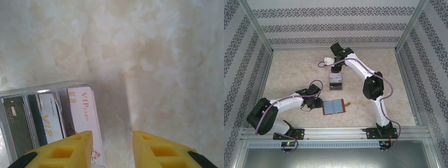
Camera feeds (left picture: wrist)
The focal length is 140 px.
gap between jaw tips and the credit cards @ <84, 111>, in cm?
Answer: 6.2
